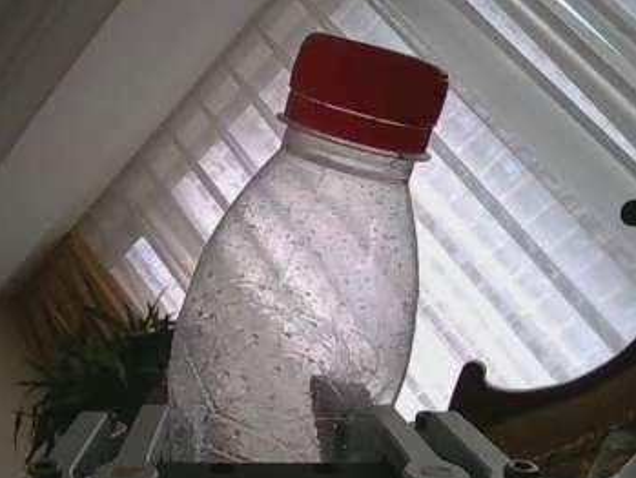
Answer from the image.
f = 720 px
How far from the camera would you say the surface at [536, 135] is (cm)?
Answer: 235.6 centimeters from the camera.
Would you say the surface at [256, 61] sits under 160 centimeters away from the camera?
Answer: no
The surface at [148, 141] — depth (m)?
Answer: 2.938 meters from the camera.
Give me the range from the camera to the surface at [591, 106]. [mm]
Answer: 2296 millimeters or so.
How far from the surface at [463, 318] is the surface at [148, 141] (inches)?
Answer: Approximately 57.0 inches.
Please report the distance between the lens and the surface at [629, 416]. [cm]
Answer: Somewhere near 155.0 centimeters.
